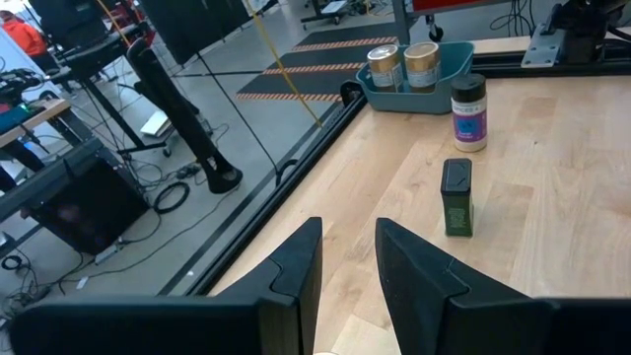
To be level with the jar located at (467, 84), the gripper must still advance 356 mm.
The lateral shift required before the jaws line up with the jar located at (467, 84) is 193 mm right.
